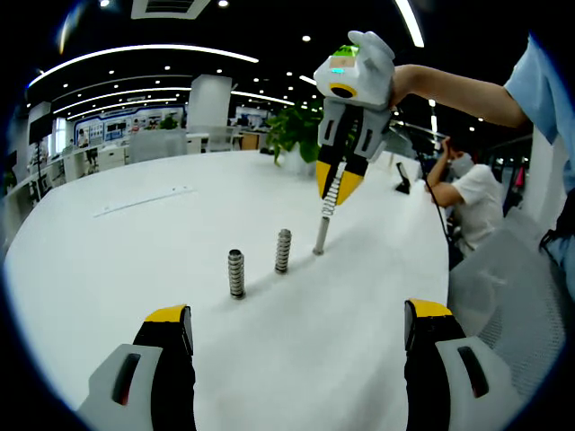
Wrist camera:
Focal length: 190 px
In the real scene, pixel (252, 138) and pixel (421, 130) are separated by 195.3 inches, point to point.
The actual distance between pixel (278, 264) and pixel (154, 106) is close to 269.6 inches.
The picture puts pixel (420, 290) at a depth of 8.9 inches.
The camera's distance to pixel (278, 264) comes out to 9.2 inches.
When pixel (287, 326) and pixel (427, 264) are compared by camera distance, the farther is pixel (427, 264).
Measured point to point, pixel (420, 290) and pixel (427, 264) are 3.5 inches apart.
